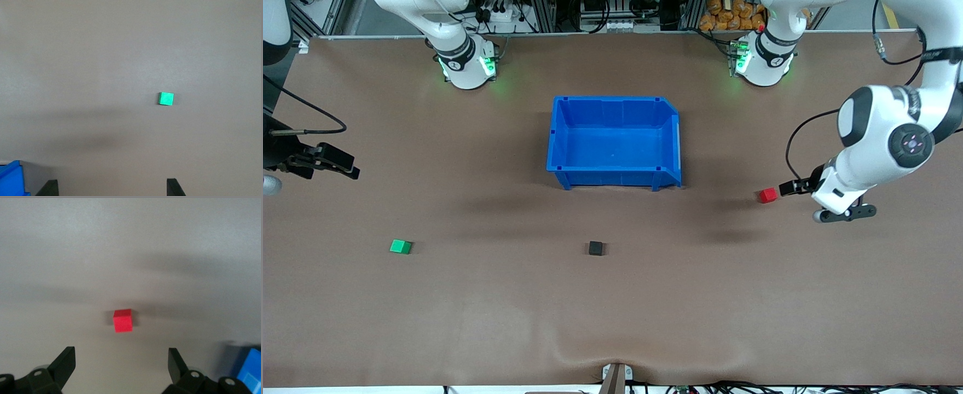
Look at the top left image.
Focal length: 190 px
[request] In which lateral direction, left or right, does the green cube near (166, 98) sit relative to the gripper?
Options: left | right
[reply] right
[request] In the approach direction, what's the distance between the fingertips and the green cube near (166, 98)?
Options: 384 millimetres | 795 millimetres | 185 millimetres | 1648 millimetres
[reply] 384 millimetres
